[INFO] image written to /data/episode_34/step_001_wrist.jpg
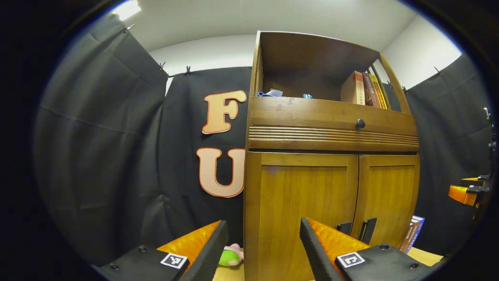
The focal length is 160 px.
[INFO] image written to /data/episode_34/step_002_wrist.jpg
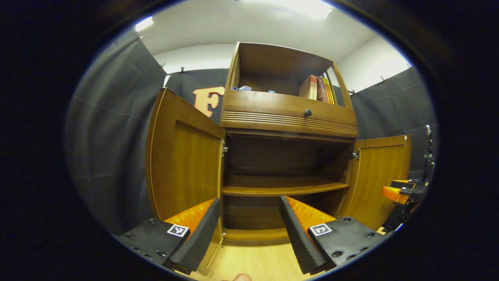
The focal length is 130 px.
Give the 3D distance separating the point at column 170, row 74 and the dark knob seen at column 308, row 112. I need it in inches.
Around 54.2 inches.

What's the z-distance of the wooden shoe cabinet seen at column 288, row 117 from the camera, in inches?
Maybe 15.4 inches.

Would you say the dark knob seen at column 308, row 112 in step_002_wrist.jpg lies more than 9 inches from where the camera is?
yes

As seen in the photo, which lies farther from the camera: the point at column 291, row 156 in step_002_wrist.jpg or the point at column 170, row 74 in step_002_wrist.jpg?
The point at column 170, row 74 in step_002_wrist.jpg is further.

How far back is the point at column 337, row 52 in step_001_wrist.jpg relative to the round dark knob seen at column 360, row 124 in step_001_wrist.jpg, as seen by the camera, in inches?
9.6 inches.

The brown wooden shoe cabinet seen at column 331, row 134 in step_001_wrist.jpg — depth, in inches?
Around 13.3 inches.

